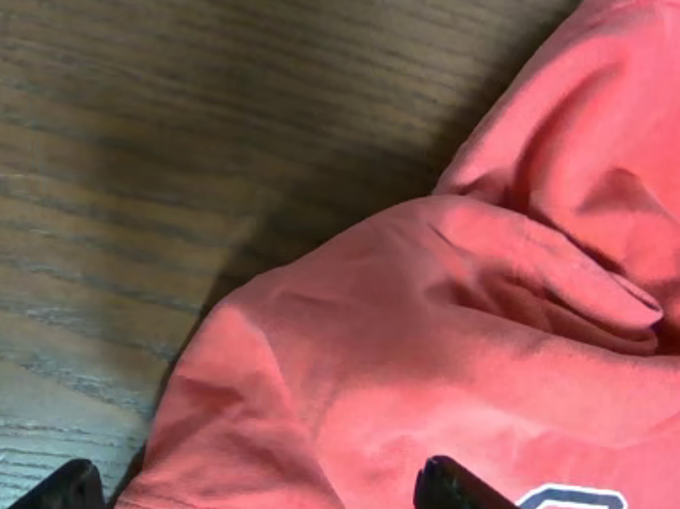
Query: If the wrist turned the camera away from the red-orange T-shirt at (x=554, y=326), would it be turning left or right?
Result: Left
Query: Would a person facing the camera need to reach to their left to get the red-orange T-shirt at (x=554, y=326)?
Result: Yes
